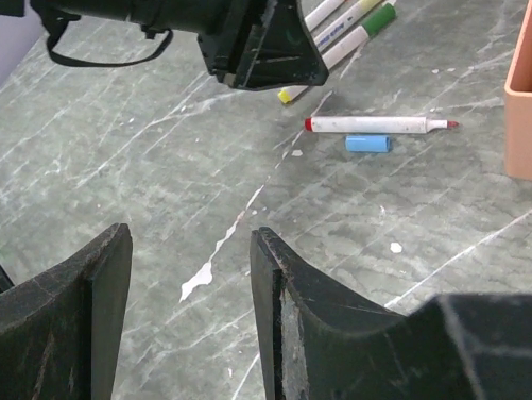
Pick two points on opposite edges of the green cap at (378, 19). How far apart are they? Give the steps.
True span ≈ 3.0 cm
Edge pixels: (366, 30), (393, 7)
Apparent span = sqrt((393 - 366)^2 + (30 - 7)^2) = 35 px
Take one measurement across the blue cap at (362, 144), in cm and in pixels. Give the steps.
True span ≈ 3.3 cm
Edge pixels: (345, 144), (391, 144)
Apparent span = 391 - 345 = 46 px
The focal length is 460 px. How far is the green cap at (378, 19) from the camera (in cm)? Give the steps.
Distance = focal length * true span / apparent span = 460 * 3.0 / 35 = 39.4 cm
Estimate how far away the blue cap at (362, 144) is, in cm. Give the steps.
Distance = focal length * true span / apparent span = 460 * 3.3 / 46 = 33.0 cm
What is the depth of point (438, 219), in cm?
30.0
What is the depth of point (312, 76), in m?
0.344
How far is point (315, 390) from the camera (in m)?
0.065
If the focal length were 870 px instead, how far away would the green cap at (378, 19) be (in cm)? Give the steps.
Distance = focal length * true span / apparent span = 870 * 3.0 / 35 = 74.6 cm
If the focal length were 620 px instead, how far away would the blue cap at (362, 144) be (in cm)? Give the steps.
Distance = focal length * true span / apparent span = 620 * 3.3 / 46 = 44.5 cm
